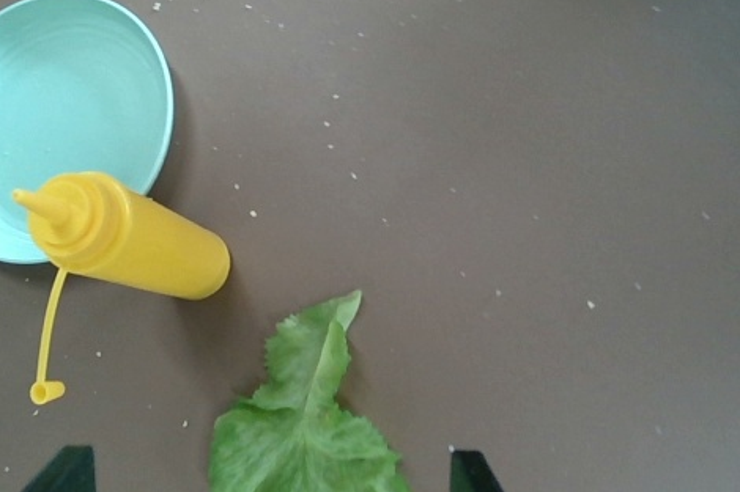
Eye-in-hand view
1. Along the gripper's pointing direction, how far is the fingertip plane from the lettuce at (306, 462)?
About 19cm.
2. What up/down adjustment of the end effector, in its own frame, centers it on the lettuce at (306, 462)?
Down by 9cm.
